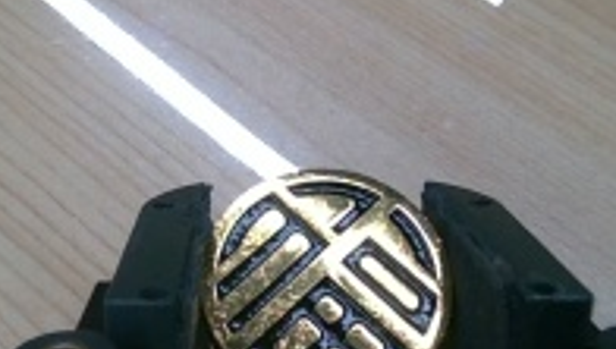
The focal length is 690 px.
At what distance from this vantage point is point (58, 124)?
5.32 inches

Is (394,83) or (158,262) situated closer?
(158,262)

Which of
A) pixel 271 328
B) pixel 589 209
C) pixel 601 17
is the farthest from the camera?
pixel 601 17

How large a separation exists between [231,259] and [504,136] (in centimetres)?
7.5

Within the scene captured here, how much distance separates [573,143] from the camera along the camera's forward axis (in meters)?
0.133

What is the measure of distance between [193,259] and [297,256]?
0.038 ft

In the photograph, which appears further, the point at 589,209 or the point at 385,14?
the point at 385,14

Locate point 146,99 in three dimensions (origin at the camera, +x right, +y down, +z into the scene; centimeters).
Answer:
(-3.3, -1.5, 13.8)

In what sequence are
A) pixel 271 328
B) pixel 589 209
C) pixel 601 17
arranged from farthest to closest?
pixel 601 17, pixel 589 209, pixel 271 328

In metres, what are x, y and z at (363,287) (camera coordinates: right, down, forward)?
(0.006, 0.012, 0.076)

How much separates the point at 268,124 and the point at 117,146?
0.030 m

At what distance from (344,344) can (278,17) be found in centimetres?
9.2

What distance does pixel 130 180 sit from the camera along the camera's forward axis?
129mm

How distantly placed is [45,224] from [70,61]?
0.038 m

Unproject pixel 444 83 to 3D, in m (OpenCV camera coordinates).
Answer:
(0.027, -0.018, 0.140)

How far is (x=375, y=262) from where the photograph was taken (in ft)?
0.252

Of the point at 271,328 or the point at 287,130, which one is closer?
the point at 271,328

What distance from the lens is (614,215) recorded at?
0.126m

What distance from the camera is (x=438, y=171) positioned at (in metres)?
0.130

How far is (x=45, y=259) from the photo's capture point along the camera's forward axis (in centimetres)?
12.2

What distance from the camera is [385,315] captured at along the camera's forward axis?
0.074 m

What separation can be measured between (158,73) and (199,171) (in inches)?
0.99

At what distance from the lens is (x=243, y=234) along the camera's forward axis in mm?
79
